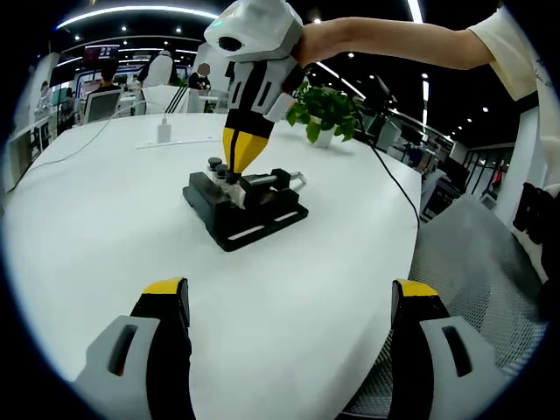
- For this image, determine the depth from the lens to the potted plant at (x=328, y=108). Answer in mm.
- 686 mm
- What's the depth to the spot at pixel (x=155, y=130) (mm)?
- 483 mm
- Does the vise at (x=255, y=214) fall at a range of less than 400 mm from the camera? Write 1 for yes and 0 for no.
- 1
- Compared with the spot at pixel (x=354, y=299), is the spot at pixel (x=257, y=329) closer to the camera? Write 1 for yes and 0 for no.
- 1
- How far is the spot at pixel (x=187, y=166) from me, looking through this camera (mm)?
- 322 mm
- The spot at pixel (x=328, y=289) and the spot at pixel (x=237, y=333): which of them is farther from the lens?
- the spot at pixel (x=328, y=289)
